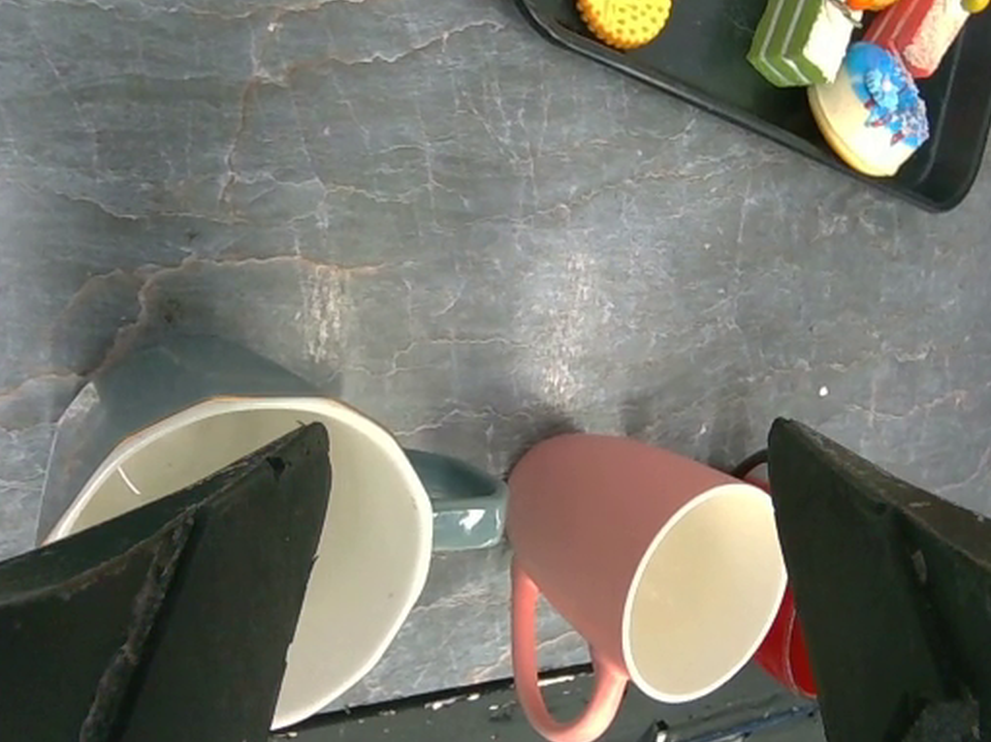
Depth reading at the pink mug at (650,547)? approx. 9.8 inches
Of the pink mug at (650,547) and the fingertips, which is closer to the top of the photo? the fingertips
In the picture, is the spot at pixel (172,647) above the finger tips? no
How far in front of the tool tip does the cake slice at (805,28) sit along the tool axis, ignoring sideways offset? approx. 9.9 inches
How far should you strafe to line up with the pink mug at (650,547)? right 1.3 inches
